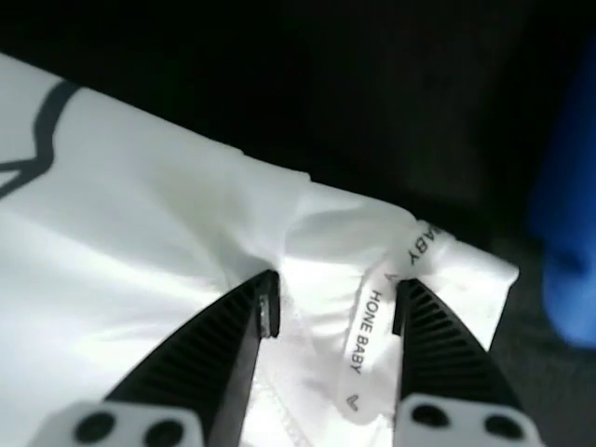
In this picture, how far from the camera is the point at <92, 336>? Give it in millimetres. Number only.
153
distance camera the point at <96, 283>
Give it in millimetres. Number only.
148
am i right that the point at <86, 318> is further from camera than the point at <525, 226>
Yep
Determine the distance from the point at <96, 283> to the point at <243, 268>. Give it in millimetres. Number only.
52
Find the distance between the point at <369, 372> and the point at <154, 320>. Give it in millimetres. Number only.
78
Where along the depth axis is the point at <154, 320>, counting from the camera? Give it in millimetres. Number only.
151
